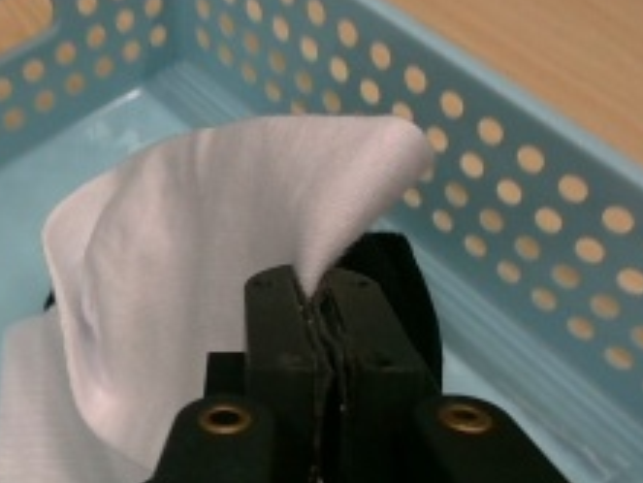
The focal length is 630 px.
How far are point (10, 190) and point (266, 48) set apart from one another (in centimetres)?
12.0

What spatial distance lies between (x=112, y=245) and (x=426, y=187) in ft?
0.381

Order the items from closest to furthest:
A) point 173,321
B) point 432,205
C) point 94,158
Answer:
point 173,321 < point 432,205 < point 94,158

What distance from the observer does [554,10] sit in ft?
1.175

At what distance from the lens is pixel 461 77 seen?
0.201 meters

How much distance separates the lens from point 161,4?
26.9cm

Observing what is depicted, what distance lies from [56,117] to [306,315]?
20.7 centimetres

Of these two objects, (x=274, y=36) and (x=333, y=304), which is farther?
(x=274, y=36)

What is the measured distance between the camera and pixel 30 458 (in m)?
0.188

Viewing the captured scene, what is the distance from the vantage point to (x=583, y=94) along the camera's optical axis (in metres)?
0.324

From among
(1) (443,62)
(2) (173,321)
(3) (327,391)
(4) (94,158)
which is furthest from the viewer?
(4) (94,158)

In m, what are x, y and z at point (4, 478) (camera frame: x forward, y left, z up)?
(0.184, 0.099, -0.074)

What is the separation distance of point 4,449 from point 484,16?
1.008 ft

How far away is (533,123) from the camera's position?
0.193m

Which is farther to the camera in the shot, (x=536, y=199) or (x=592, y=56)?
(x=592, y=56)

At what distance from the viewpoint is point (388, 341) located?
8.3 cm

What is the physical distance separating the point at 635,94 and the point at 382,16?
6.97 inches

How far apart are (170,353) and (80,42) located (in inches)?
5.73

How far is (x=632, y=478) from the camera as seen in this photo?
21.9 centimetres

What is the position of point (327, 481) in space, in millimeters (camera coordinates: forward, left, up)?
(84, -1, -32)

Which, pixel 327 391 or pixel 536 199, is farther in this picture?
pixel 536 199

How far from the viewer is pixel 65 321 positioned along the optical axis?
0.629 ft

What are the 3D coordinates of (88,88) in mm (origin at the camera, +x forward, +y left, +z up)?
(265, 100, 65)
